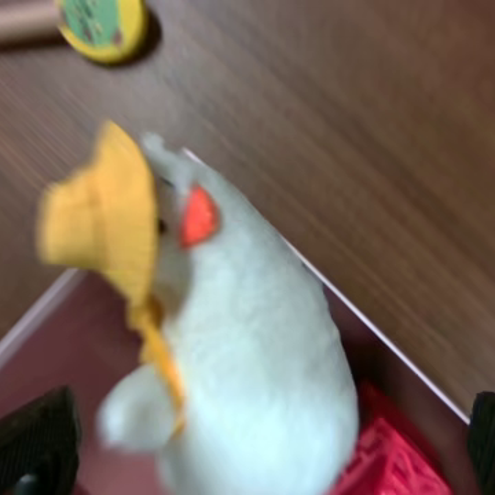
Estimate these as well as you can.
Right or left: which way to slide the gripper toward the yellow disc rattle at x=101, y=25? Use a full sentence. Relative to the gripper, the yellow disc rattle at x=101, y=25 is on the left.
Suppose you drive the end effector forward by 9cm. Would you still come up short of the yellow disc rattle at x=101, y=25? Yes.
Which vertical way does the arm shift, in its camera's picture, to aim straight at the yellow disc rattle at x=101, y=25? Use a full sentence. In the wrist camera frame, the gripper points at the yellow disc rattle at x=101, y=25 by going up.
